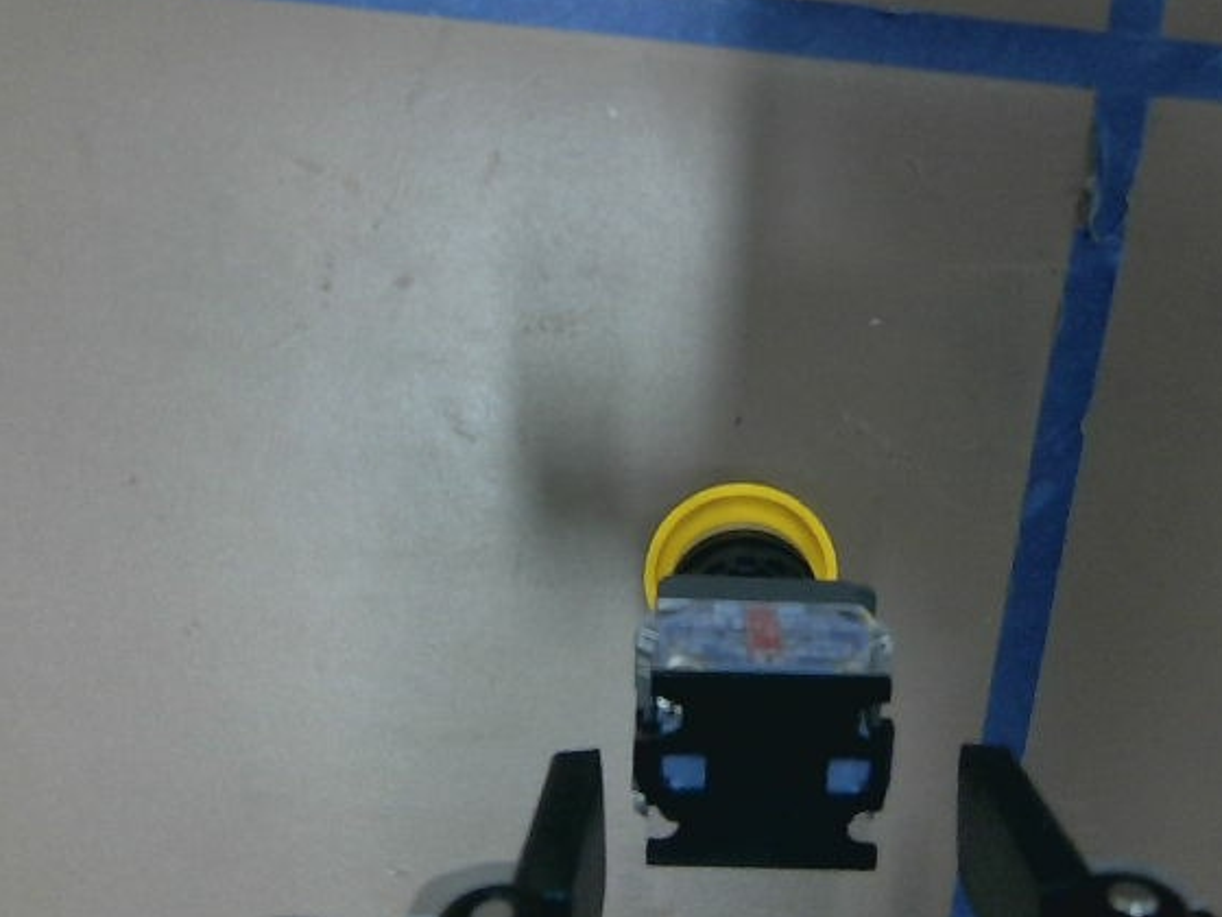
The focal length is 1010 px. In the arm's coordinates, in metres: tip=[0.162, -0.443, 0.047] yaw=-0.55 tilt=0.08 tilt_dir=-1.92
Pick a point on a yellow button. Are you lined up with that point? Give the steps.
Yellow button: pixel (738, 546)
Going straight down, the gripper lands at: (778, 801)
Gap right in the picture ≈ -0.004 m
Gap up in the picture ≈ 0.032 m
Picture right, in the arm's axes = (cos(yaw), sin(yaw)) = (cos(-0.55), sin(-0.55)) = (0.853, -0.523)
Picture up, in the arm's axes = (-sin(yaw), cos(yaw)) = (0.523, 0.853)
Move = gap right × picture right + gap up × picture up = -0.004 × (0.853, -0.523) + 0.032 × (0.523, 0.853) = (0.013, 0.029) m
Target = tip + move = (0.162, -0.443) + (0.013, 0.029) = (0.175, -0.414) m
Distance to move = √(0.013² + 0.029²) = 0.032 m
Lined up (within 0.02 m)? 0.032 ≥ 0.02, so no
